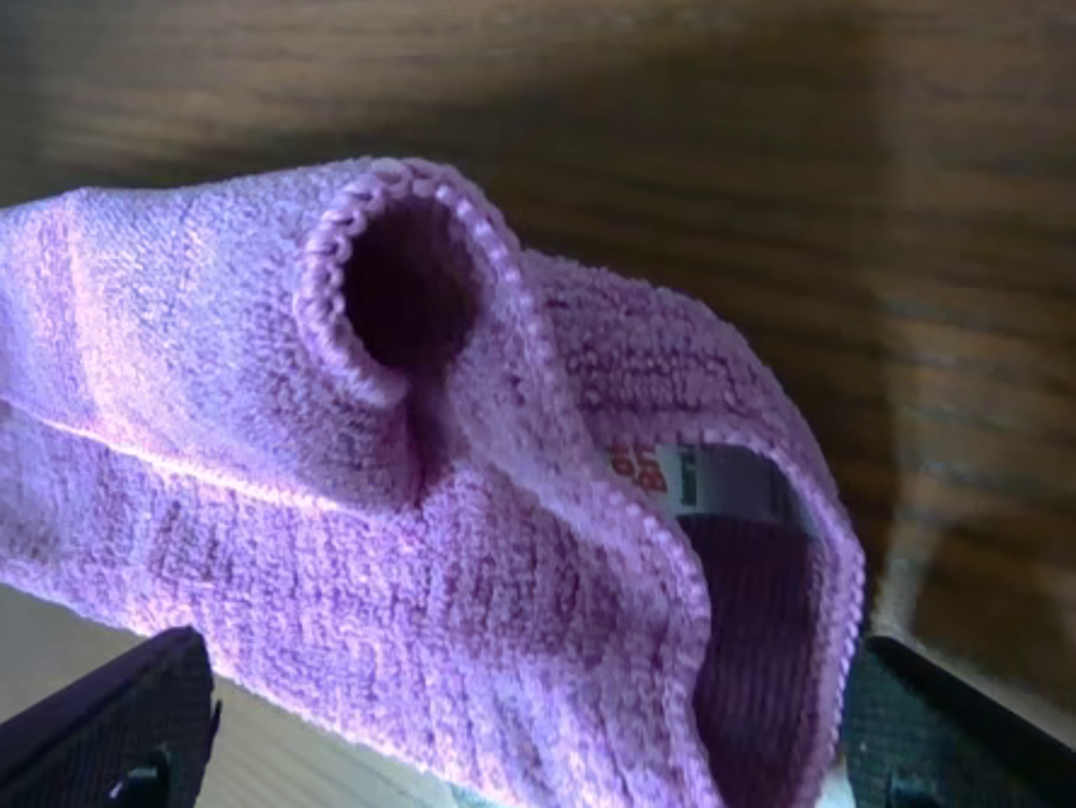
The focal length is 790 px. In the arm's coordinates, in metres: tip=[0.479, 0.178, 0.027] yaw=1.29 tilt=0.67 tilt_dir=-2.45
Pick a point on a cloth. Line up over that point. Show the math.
Cloth: at (608, 656)
Where the gripper would land: (581, 658)
Gap right in the image ≈ 0.004 m
Gap up in the image ≈ 0.001 m
Image right, in the arm's axes = (cos(yaw), sin(yaw)) = (cos(1.29), sin(1.29)) = (0.277, 0.961)
Image up, in the arm's axes = (-sin(yaw), cos(yaw)) = (-0.961, 0.277)
Move = gap right * image right + gap up * image up = 0.004 * (0.277, 0.961) + 0.001 * (-0.961, 0.277) = (0.000, 0.004) m
Goal = tip + move = (0.479, 0.178) + (0.000, 0.004) = (0.479, 0.182) m
Length of the move = sqrt(0.000^2 + 0.004^2) = 0.004 m
Lined up before moving (within 0.02 m)? 0.004 < 0.02, so yes
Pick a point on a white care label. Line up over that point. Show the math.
White care label: at (704, 477)
Where the gripper would land: (581, 658)
Gap right in the image ≈ 0.012 m
Gap up in the image ≈ 0.024 m
Image right, in the arm's axes = (cos(yaw), sin(yaw)) = (cos(1.29), sin(1.29)) = (0.277, 0.961)
Image up, in the arm's axes = (-sin(yaw), cos(yaw)) = (-0.961, 0.277)
Move = gap right * image right + gap up * image up = 0.012 * (0.277, 0.961) + 0.024 * (-0.961, 0.277) = (-0.020, 0.018) m
Goal = tip + move = (0.479, 0.178) + (-0.020, 0.018) = (0.459, 0.196) m
Length of the move = sqrt((-0.020)^2 + 0.018^2) = 0.027 m
Lined up before moving (within 0.02 m)? 0.027 >= 0.02, so no
